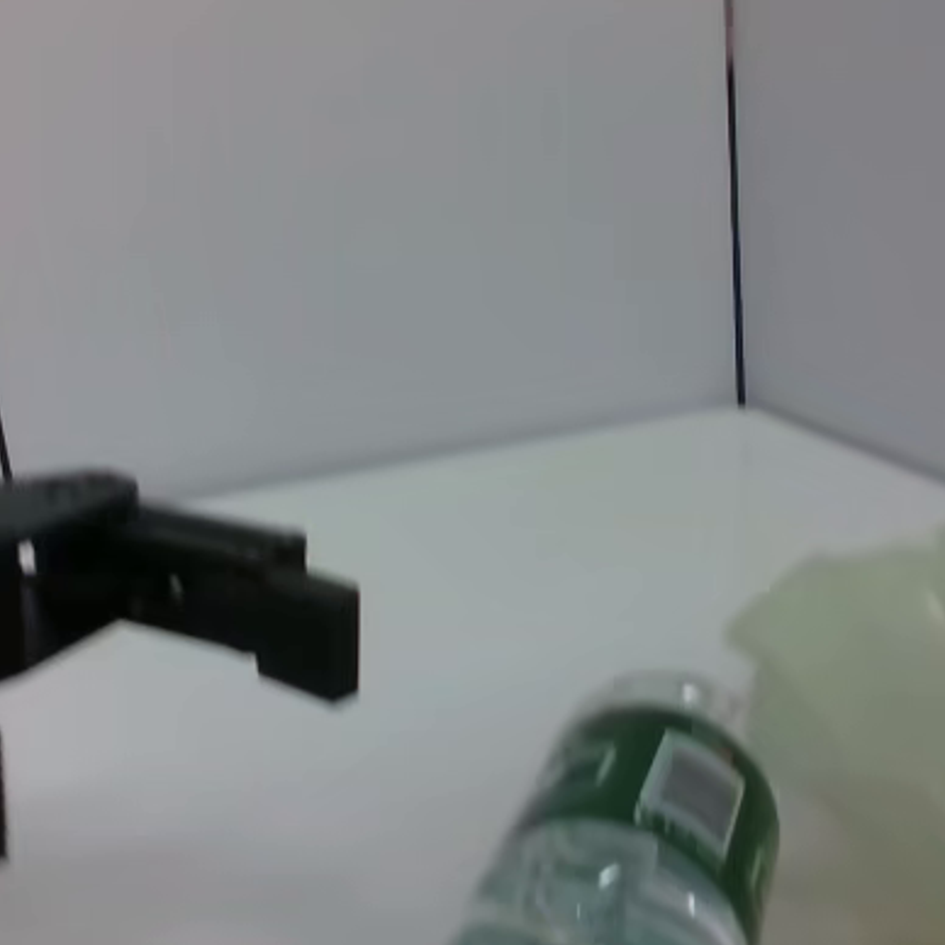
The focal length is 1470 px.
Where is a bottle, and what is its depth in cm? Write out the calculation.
Position in the image: (612, 924)
Edges: (498, 856), (762, 903)
Size in the image = √((762 - 498)² + (903 - 856)²) = 268 px
Actual size ≈ 5.7 cm
Depth = focal length · actual size / size in the image = 1470 · 5.7 / 268 = 31.3 cm
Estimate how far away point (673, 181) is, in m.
0.792
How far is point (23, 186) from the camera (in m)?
0.692
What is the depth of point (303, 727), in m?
0.494
